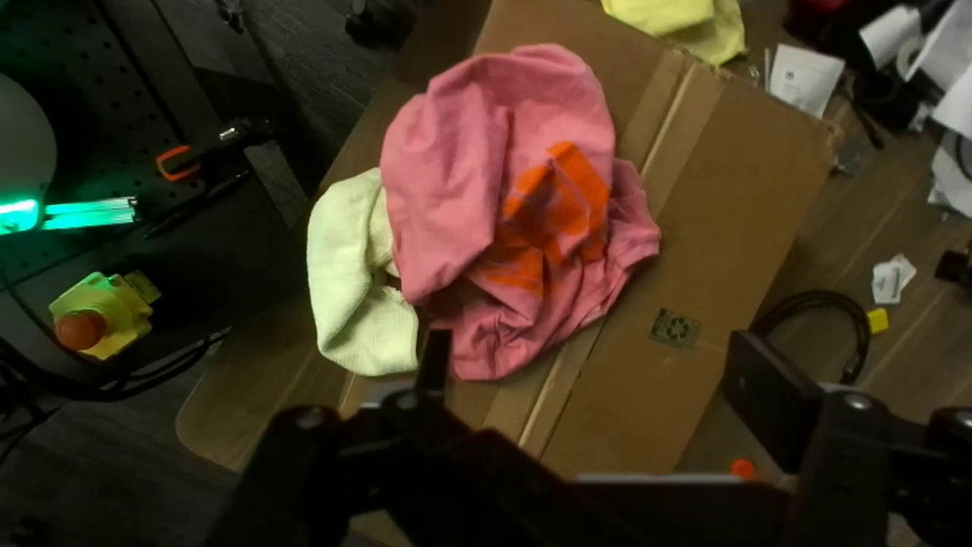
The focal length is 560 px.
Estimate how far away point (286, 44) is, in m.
1.324
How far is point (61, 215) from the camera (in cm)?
56.8
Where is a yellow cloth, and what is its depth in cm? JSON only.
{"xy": [700, 23], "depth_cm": 72.0}
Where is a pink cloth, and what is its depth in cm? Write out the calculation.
Pixel: (518, 203)
Edges: (450, 69), (565, 337)
Apparent size = sqrt((565 - 450)^2 + (337 - 69)^2) = 292 px
True size: about 25.7 cm
Distance = focal length * true size / apparent size = 560 * 25.7 / 292 = 49.3 cm
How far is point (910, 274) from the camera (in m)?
0.877
